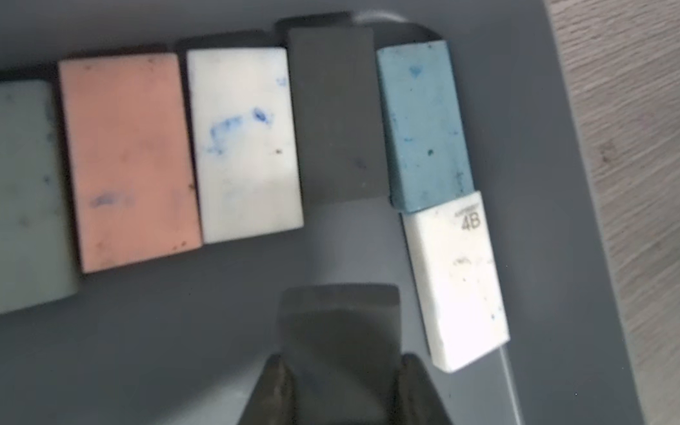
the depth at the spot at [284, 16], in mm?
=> Approx. 108 mm.
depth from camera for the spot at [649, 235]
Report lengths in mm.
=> Approx. 178 mm.
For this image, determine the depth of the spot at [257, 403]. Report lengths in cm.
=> Approx. 8.3 cm.
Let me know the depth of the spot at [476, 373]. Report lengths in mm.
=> Approx. 149 mm.
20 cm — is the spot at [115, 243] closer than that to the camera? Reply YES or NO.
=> YES.
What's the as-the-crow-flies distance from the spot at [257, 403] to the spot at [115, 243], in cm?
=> Approx. 4.5 cm.
